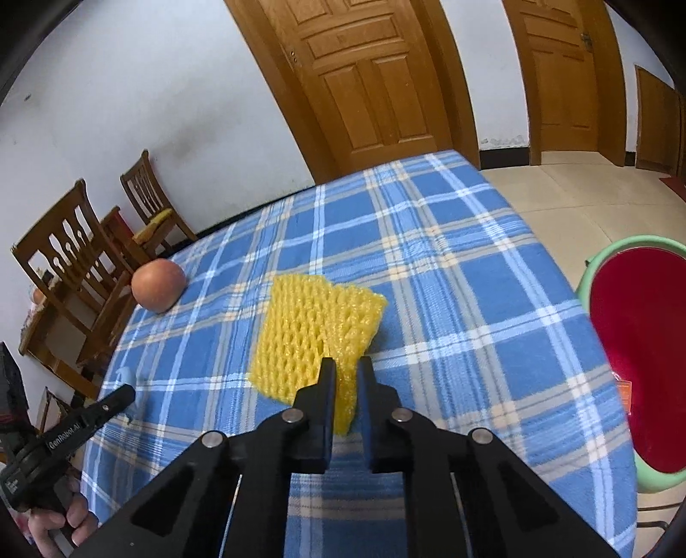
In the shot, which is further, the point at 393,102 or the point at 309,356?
the point at 393,102

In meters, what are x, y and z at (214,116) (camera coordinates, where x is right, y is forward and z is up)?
(-0.736, 1.093, 1.025)

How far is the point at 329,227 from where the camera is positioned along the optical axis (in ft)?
0.856

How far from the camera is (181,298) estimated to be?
0.964 feet

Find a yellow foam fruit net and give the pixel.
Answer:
(309,331)

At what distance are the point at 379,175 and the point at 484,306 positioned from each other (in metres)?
0.224

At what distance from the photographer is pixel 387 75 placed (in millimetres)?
1078

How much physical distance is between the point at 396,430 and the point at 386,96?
5.432 ft

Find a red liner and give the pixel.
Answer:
(635, 344)

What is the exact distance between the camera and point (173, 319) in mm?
270

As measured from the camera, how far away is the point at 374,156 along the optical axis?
4.879ft

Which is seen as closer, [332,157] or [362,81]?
[362,81]

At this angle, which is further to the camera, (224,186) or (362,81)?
(224,186)

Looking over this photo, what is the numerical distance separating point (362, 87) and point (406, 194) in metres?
1.427

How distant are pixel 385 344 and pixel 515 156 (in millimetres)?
1626

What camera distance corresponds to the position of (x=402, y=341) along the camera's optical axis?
153 millimetres

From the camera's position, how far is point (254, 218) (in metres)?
0.354

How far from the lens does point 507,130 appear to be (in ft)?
3.380

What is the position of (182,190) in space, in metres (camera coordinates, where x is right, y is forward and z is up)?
(-1.104, 1.445, 0.738)
